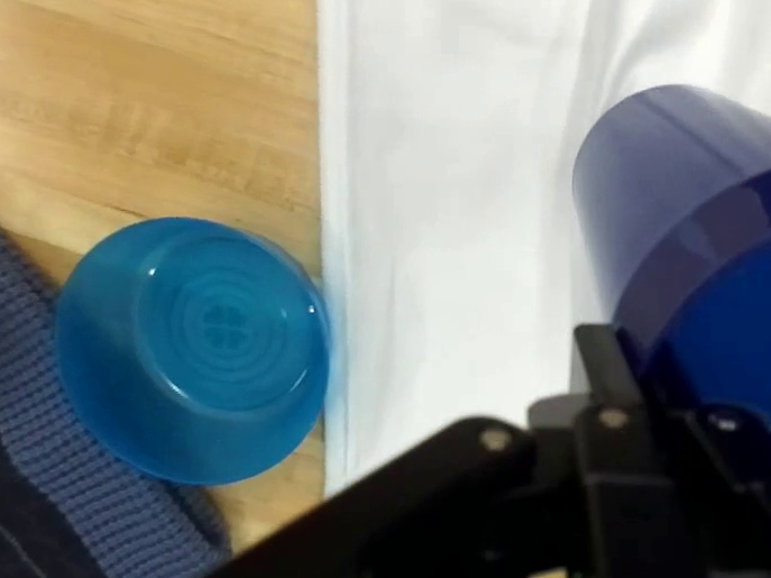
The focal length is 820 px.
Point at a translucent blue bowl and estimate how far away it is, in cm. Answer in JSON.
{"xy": [190, 305], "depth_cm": 39.1}
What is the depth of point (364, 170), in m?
0.367
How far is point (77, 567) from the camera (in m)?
0.388
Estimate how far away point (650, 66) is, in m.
0.340
